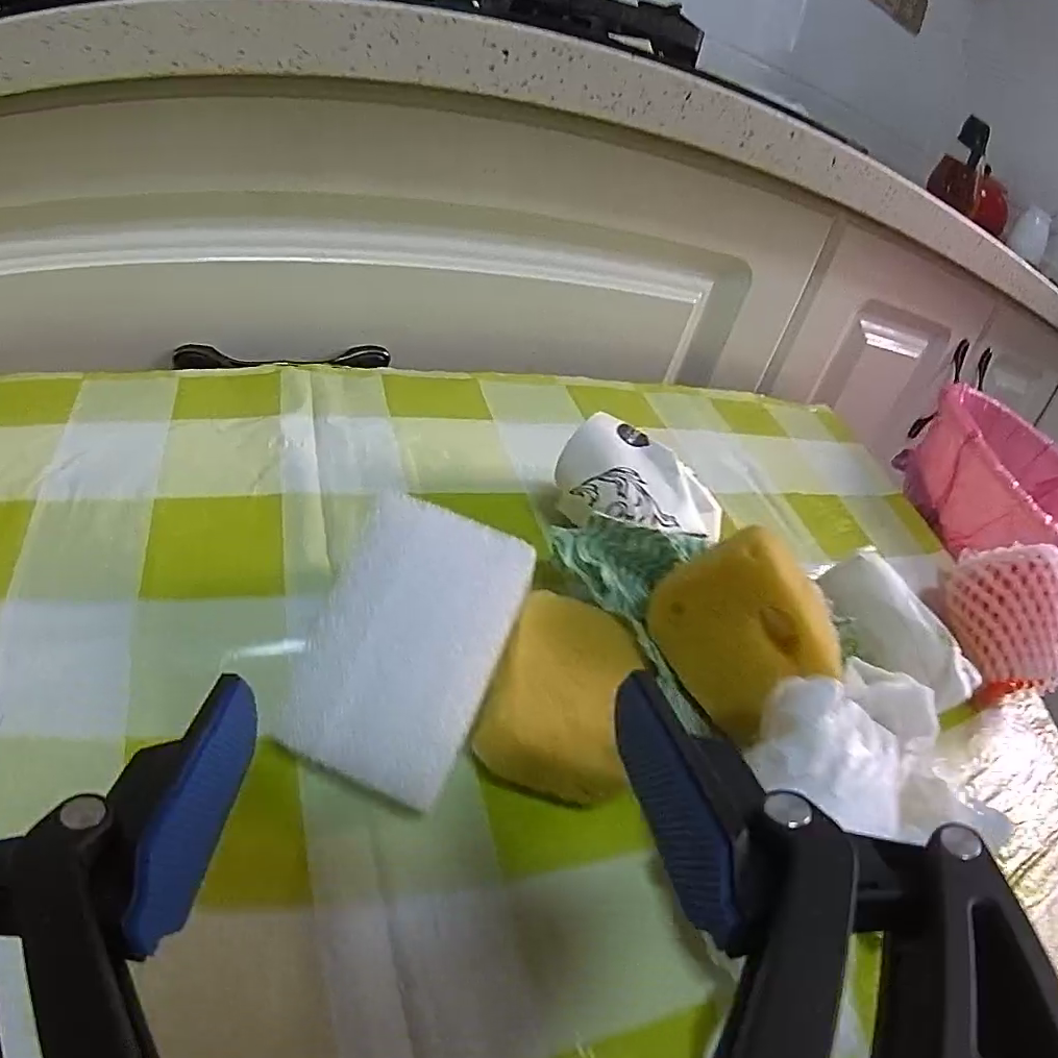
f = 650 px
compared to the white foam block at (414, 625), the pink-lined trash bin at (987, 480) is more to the right in this shot.
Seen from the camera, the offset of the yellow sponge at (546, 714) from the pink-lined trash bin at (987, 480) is 34 centimeters to the left, 9 centimeters down and 13 centimeters back.
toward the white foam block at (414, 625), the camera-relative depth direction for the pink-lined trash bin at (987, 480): closer
